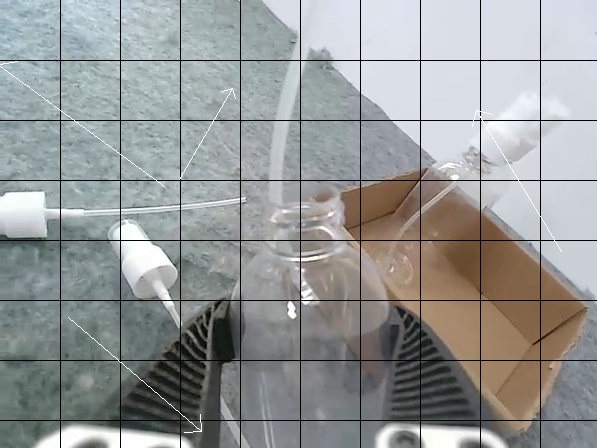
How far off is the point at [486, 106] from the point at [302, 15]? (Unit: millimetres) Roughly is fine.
around 267 mm
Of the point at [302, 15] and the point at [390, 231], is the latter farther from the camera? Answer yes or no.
no
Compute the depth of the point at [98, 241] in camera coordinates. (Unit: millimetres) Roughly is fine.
around 223 mm
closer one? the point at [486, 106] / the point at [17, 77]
the point at [17, 77]
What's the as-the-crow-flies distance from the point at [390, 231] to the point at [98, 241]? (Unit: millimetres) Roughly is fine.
around 210 mm
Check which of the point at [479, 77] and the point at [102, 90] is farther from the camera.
the point at [479, 77]
